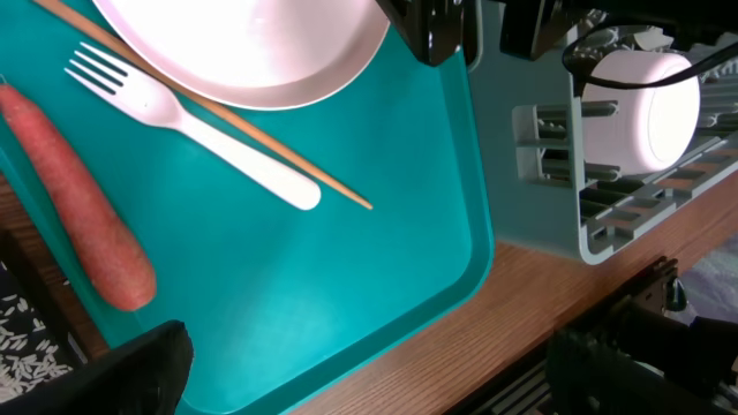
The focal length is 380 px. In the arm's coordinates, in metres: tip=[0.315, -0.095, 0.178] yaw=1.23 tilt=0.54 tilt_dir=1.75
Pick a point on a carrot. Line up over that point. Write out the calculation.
Carrot: pixel (81, 208)
Where the gripper would land: (243, 210)
Error right in the image ≈ -0.086 m
Error up in the image ≈ 0.013 m
Image right, in the arm's axes = (cos(yaw), sin(yaw)) = (cos(1.23), sin(1.23)) = (0.334, 0.942)
Image up, in the arm's axes = (-sin(yaw), cos(yaw)) = (-0.942, 0.334)
Move = error right × image right + error up × image up = -0.086 × (0.334, 0.942) + 0.013 × (-0.942, 0.334) = (-0.041, -0.077) m
New position = tip + move = (0.315, -0.095) + (-0.041, -0.077) = (0.274, -0.172) m
Length of the move = √((-0.041)² + (-0.077)²) = 0.087 m
Already lined up (within 0.02 m)? 0.087 ≥ 0.02, so no
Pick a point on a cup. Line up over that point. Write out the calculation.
Cup: pixel (646, 105)
Where the gripper would land: (243, 210)
Error right in the image ≈ 0.295 m
Error up in the image ≈ 0.077 m
Image right, in the arm's axes = (cos(yaw), sin(yaw)) = (cos(1.23), sin(1.23)) = (0.334, 0.942)
Image up, in the arm's axes = (-sin(yaw), cos(yaw)) = (-0.942, 0.334)
Move = error right × image right + error up × image up = 0.295 × (0.334, 0.942) + 0.077 × (-0.942, 0.334) = (0.026, 0.304) m
New position = tip + move = (0.315, -0.095) + (0.026, 0.304) = (0.341, 0.209) m
Length of the move = √(0.026² + 0.304²) = 0.305 m
Already lined up (within 0.02 m)? 0.305 ≥ 0.02, so no
